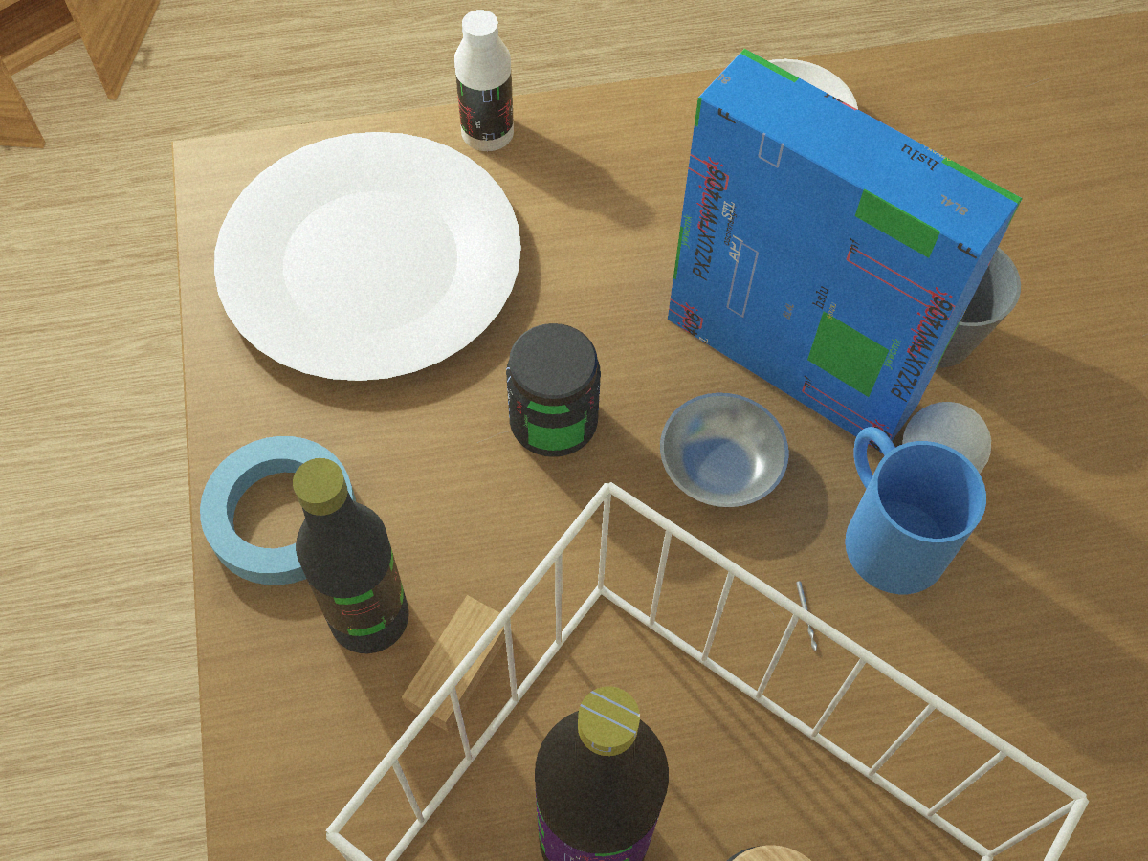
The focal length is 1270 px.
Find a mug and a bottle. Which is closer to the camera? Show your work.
Mug: pixel (918, 504), depth ≈ 99.6 cm
Bottle: pixel (600, 782), depth ≈ 66.8 cm
Compare the depths: 66.8 < 99.6
Closer: bottle
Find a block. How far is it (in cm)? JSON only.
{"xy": [448, 659], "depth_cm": 91.4}
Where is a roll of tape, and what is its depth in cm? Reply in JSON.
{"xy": [230, 493], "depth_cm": 97.9}
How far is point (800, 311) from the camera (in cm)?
95.4
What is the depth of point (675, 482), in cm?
98.1
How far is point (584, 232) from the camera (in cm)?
112.9
